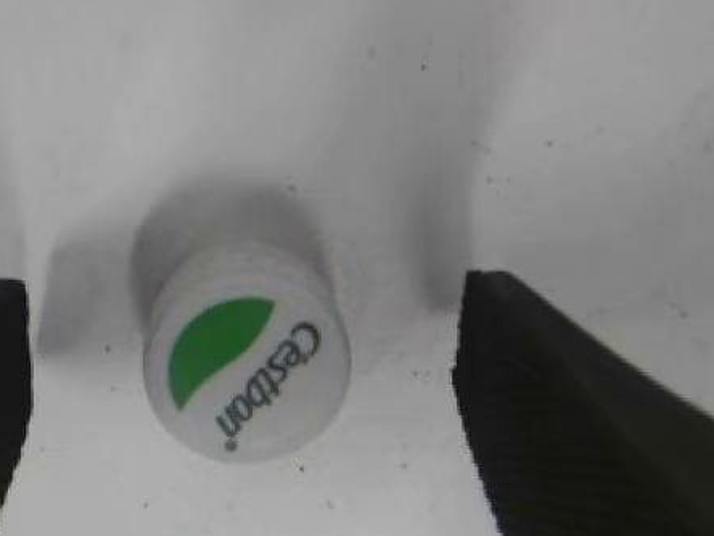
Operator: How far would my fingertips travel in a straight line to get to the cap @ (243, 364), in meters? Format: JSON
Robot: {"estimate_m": 0.009}
